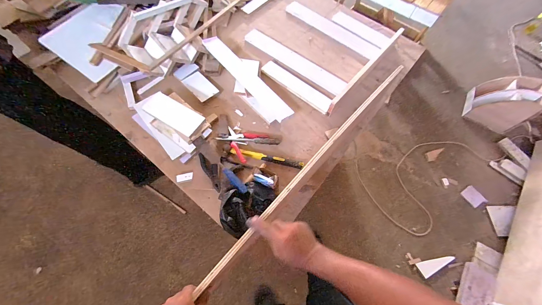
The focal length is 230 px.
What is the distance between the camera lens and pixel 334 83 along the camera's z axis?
3.101ft

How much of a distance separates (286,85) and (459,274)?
4.618 feet

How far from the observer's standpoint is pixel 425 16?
1531 mm

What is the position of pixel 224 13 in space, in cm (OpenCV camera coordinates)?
(-21.4, -64.4, 108.3)

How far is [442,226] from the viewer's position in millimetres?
1457

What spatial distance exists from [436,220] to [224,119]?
4.789ft

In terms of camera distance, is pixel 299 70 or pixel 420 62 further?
pixel 420 62

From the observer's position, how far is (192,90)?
0.93 m

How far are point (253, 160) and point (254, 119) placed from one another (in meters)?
0.18

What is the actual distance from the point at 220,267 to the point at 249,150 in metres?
0.41

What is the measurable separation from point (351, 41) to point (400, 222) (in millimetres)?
1176

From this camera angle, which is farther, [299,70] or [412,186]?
[412,186]

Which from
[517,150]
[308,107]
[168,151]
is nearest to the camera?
[168,151]

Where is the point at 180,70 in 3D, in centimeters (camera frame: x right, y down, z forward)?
(-37.8, -34.3, 97.8)

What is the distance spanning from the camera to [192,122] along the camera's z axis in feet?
2.51

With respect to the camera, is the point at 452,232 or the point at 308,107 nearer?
the point at 308,107

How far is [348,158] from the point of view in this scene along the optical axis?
1.67m

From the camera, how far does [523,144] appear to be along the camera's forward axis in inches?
67.74

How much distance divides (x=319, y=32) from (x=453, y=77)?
154.9cm

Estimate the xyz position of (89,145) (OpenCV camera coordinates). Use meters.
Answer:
(-0.863, -0.036, 1.111)

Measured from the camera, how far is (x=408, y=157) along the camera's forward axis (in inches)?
66.14

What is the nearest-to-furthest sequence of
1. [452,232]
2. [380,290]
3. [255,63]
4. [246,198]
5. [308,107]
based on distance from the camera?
[380,290], [246,198], [308,107], [255,63], [452,232]

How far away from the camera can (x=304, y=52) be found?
1.05m
